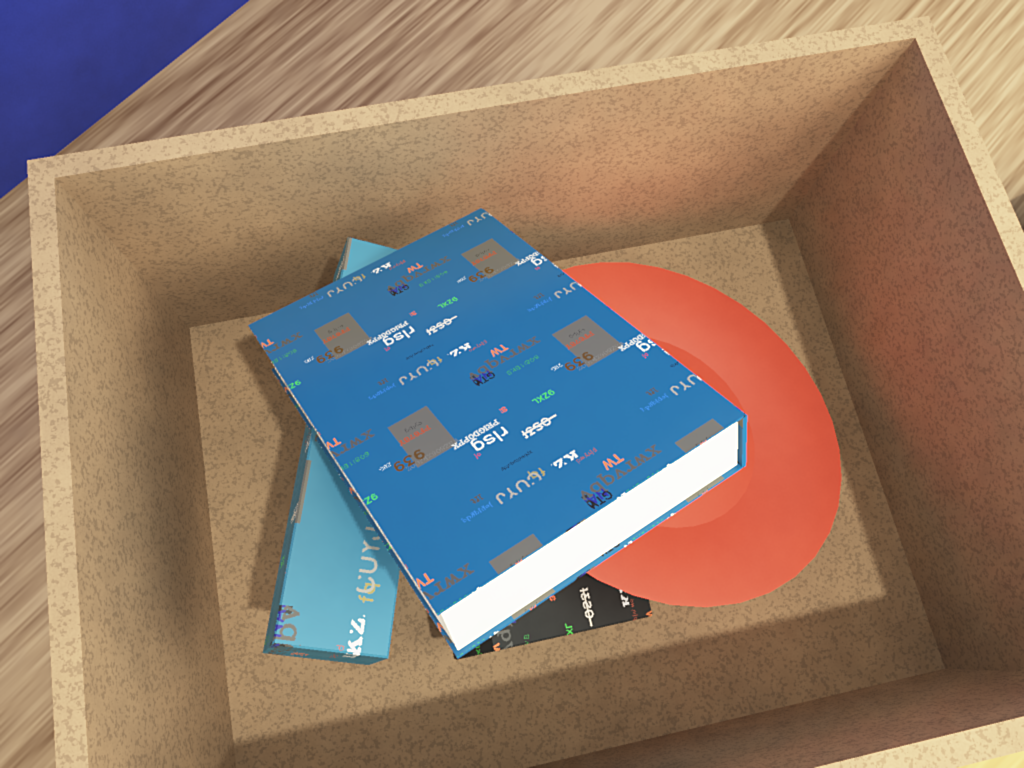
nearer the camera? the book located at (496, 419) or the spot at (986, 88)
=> The book located at (496, 419), it seems.
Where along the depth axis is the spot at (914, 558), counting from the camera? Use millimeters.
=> I'd say 469 mm.
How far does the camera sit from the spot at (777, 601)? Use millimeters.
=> It's about 468 mm away.
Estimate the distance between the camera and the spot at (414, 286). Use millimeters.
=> 370 mm from the camera.
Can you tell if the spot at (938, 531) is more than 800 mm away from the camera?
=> no
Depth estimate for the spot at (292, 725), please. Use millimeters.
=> It's 441 mm away.
